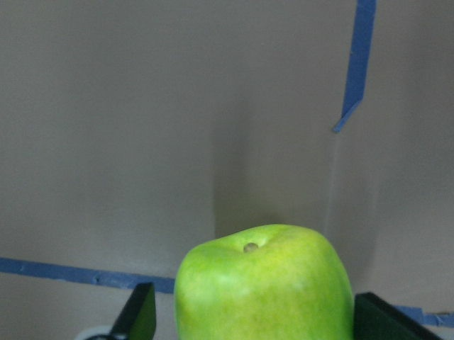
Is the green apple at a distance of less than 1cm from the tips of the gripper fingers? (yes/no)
no
